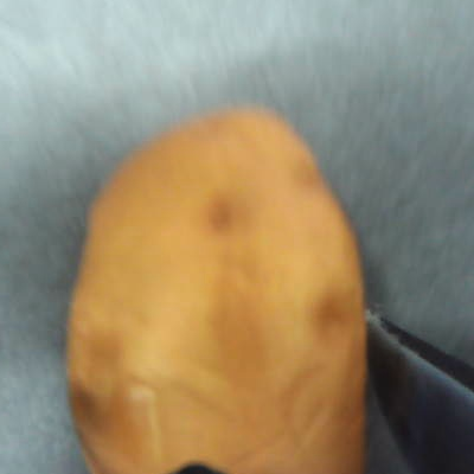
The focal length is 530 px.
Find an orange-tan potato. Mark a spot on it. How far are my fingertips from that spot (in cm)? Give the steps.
Where the fingertips would meet: at (189, 327), depth ≈ 13.4 cm
Orange-tan potato: at (217, 322), depth ≈ 9.0 cm
Forward = object depth - fingertip depth = 9.0 - 13.4 = -4.4 cm
Right of the fingertips ≈ 0.5 cm
Down from the fingertips ≈ -0.9 cm
Total distance = √(forward² + right² + down²) = √((-4.4)² + 0.5² + (-0.9)²) = 4.5 cm
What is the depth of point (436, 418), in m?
0.10
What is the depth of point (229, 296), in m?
0.09
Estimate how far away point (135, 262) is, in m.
0.10
